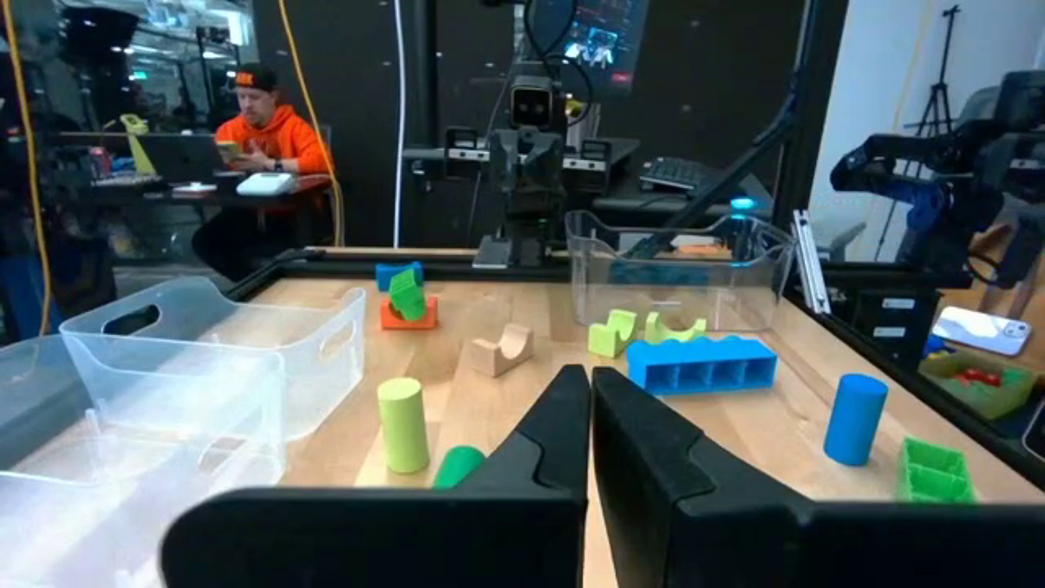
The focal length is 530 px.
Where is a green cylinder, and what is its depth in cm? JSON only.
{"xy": [462, 459], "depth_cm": 33.7}
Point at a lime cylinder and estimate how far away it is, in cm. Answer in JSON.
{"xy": [400, 400], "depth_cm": 34.9}
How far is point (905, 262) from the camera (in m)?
0.803
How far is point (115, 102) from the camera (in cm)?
275.0
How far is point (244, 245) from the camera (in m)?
2.345
